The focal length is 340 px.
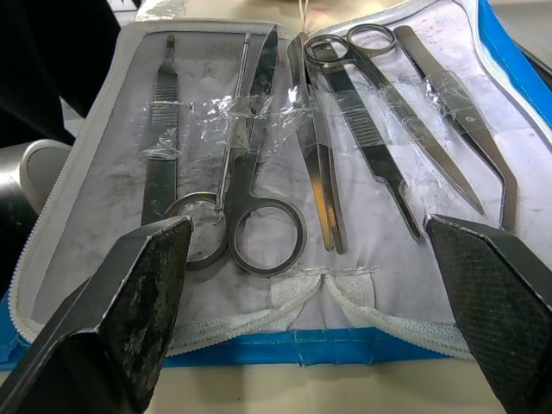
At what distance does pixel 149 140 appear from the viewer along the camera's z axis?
0.127 m

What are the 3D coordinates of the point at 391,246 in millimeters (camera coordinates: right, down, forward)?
(33, 12, 92)

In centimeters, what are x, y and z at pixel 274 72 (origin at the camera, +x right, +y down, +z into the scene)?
(0.1, -5.9, 15.1)

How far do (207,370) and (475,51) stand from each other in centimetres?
16.6

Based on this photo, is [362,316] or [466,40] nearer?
[362,316]

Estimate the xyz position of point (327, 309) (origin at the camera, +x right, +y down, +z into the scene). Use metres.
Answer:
(0.014, 0.027, 0.084)

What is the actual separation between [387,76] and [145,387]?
0.447 ft

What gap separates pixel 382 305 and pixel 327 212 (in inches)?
1.23

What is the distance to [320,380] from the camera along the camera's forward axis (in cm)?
7.6

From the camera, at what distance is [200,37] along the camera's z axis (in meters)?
0.178

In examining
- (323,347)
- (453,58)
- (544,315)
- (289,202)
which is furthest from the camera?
(453,58)

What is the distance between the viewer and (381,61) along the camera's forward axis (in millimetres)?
148

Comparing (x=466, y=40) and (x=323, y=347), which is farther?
(x=466, y=40)

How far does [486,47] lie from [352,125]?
85mm

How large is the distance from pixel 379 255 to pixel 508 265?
32 millimetres

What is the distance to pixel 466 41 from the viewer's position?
15.3cm

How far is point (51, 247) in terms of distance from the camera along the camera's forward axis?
0.097 m

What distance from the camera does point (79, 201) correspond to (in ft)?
0.357

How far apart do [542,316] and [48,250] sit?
11.7 cm

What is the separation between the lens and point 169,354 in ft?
0.258

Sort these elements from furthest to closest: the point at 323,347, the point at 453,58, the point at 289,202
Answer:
the point at 453,58 > the point at 289,202 > the point at 323,347

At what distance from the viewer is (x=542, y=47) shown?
15.2cm
